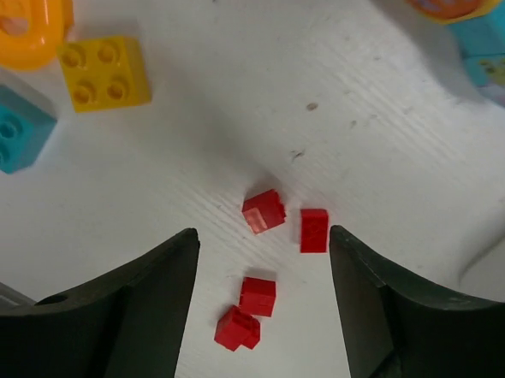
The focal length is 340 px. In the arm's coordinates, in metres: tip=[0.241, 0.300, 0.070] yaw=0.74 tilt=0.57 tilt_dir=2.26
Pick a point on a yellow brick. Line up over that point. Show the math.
Yellow brick: at (103, 68)
Going straight down, the gripper lands at: (263, 207)
Offset right in the picture ≈ -0.072 m
Offset up in the picture ≈ 0.071 m
Picture right, in the arm's axes = (cos(yaw), sin(yaw)) = (cos(0.74), sin(0.74)) = (0.738, 0.674)
Picture up, in the arm's axes = (-sin(yaw), cos(yaw)) = (-0.674, 0.738)
Move = offset right × picture right + offset up × picture up = -0.072 × (0.738, 0.674) + 0.071 × (-0.674, 0.738) = (-0.101, 0.004) m
Target = tip + move = (0.241, 0.300) + (-0.101, 0.004) = (0.140, 0.304) m
Distance to move = √((-0.101)² + 0.004²) = 0.101 m
Lined up to begin with (within 0.02 m)? 0.101 ≥ 0.02, so no
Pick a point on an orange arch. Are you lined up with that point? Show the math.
Orange arch: at (44, 6)
Going straight down, the gripper lands at: (263, 207)
Offset right in the picture ≈ -0.100 m
Offset up in the picture ≈ 0.100 m
Picture right, in the arm's axes = (cos(yaw), sin(yaw)) = (cos(0.74), sin(0.74)) = (0.738, 0.674)
Picture up, in the arm's axes = (-sin(yaw), cos(yaw)) = (-0.674, 0.738)
Move = offset right × picture right + offset up × picture up = -0.100 × (0.738, 0.674) + 0.100 × (-0.674, 0.738) = (-0.141, 0.006) m
Target = tip + move = (0.241, 0.300) + (-0.141, 0.006) = (0.100, 0.306) m
Distance to move = √((-0.141)² + 0.006²) = 0.141 m
Lined up (within 0.02 m)? 0.141 ≥ 0.02, so no
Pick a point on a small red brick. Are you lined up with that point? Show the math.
Small red brick: at (314, 220)
Going straight down, the gripper lands at: (263, 207)
Offset right in the picture ≈ 0.028 m
Offset up in the picture ≈ -0.011 m
Picture right, in the arm's axes = (cos(yaw), sin(yaw)) = (cos(0.74), sin(0.74)) = (0.738, 0.674)
Picture up, in the arm's axes = (-sin(yaw), cos(yaw)) = (-0.674, 0.738)
Move = offset right × picture right + offset up × picture up = 0.028 × (0.738, 0.674) + (-0.011) × (-0.674, 0.738) = (0.028, 0.011) m
Target = tip + move = (0.241, 0.300) + (0.028, 0.011) = (0.269, 0.311) m
Distance to move = √(0.028² + 0.011²) = 0.030 m
Lined up (within 0.02 m)? 0.030 ≥ 0.02, so no
